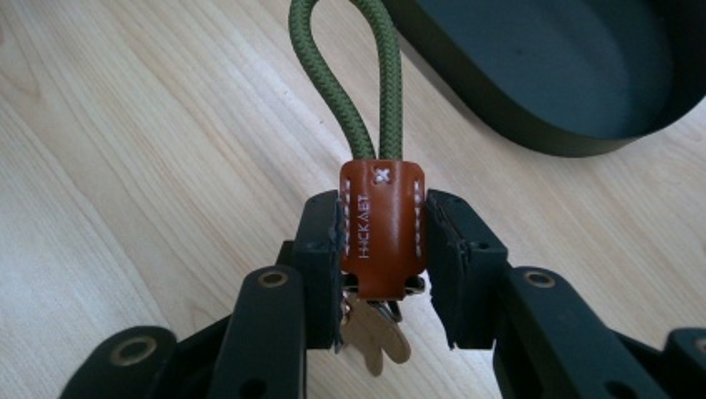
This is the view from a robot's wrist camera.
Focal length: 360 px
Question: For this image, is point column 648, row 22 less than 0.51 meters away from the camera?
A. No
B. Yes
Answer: B. Yes

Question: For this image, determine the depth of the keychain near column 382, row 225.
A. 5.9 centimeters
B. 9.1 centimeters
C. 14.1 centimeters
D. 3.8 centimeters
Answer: B. 9.1 centimeters

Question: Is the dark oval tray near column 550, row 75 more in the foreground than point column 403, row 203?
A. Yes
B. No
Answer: B. No

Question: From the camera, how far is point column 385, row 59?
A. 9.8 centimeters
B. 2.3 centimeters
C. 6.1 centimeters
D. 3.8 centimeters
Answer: A. 9.8 centimeters

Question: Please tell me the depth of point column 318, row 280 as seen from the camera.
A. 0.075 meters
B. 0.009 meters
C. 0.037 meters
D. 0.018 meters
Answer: A. 0.075 meters

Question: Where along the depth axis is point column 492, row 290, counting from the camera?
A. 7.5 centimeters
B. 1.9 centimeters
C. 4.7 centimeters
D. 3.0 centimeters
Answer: A. 7.5 centimeters

